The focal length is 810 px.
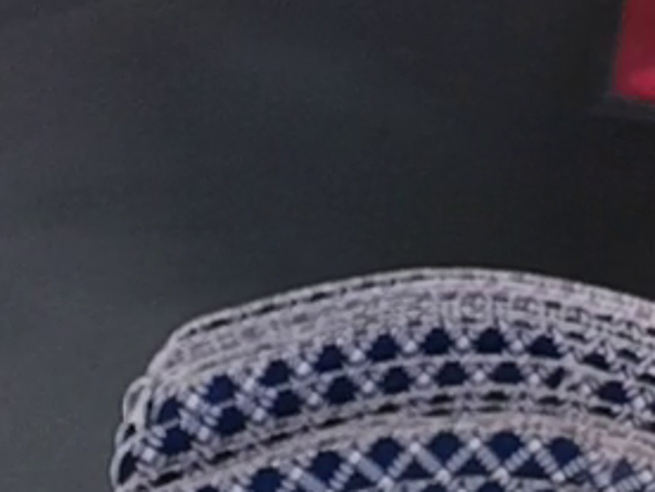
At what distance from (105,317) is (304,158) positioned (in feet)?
0.183

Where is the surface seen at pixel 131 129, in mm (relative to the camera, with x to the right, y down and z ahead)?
(-38, -23, 154)

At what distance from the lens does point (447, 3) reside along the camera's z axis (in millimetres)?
134

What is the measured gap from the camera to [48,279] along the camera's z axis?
0.168 meters

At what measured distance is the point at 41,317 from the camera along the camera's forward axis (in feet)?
0.561

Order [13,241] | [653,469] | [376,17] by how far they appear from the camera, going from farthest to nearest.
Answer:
[13,241] > [376,17] > [653,469]

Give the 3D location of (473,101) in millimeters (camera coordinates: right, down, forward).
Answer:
(25, -25, 138)

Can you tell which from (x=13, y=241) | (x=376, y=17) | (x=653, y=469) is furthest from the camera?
(x=13, y=241)

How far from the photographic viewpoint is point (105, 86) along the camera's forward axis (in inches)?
6.02

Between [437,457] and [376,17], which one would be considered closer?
[437,457]

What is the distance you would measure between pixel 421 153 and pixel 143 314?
66mm

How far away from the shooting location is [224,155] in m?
0.151

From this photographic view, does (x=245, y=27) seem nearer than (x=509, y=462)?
No

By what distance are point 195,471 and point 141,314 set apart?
116mm

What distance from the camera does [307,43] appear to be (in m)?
0.142

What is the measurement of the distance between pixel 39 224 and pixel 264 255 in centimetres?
5.1

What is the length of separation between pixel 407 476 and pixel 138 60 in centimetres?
11.7

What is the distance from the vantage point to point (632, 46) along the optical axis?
0.421 ft

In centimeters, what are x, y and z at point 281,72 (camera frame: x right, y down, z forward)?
(-0.9, -3.1, 14.4)

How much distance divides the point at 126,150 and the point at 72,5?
3.1 centimetres

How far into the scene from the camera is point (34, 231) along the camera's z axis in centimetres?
16.5

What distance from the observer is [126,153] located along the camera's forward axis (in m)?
0.155

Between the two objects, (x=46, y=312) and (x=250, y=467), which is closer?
(x=250, y=467)
